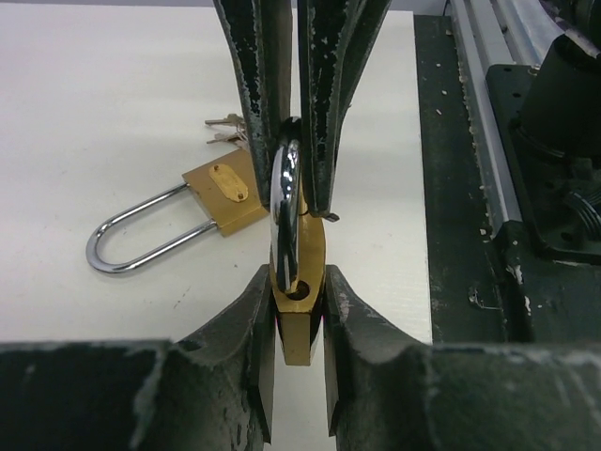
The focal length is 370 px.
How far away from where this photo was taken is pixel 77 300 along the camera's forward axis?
196 mm

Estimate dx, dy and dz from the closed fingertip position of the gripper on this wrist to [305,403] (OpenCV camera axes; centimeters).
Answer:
(0.2, 5.9, 1.0)

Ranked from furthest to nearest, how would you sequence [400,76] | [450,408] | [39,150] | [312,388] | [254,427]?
1. [400,76]
2. [39,150]
3. [312,388]
4. [254,427]
5. [450,408]

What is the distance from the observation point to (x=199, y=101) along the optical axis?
0.313 m

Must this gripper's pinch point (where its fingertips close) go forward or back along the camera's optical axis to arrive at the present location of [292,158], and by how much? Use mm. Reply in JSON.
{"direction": "back", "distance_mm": 63}

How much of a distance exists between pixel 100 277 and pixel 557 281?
0.247m

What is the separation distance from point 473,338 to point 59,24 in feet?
1.766

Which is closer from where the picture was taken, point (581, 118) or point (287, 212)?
point (287, 212)

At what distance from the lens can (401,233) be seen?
217mm

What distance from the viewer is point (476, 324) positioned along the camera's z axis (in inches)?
7.71

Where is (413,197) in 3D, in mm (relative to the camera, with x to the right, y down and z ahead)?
(69, -17, 234)

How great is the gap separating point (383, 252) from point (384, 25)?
0.299 metres

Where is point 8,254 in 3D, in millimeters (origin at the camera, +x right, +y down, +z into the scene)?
(-179, 18, 218)

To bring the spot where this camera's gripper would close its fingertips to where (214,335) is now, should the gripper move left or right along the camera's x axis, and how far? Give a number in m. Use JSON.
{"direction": "left", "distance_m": 0.018}

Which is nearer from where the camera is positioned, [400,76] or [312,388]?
[312,388]

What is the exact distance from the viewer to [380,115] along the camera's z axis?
0.292m

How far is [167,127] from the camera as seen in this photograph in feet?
0.957

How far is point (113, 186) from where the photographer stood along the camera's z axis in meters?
0.251

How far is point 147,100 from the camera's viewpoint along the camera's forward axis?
31.8 cm

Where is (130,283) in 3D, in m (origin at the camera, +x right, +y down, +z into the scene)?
(-0.097, 0.032, 0.201)

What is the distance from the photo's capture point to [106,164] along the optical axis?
10.46 inches

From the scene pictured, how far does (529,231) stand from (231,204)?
0.173 metres

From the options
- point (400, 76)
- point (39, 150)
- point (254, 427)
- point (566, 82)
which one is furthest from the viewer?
point (400, 76)

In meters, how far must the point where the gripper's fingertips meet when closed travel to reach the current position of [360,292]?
0.056

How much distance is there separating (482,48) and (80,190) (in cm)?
37.6

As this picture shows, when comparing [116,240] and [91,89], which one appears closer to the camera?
[116,240]

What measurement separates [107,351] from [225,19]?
65 mm
